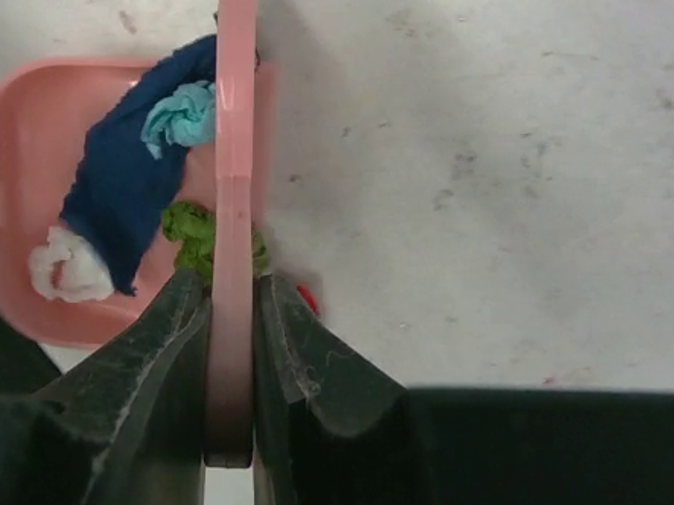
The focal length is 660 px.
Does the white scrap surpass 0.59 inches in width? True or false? true
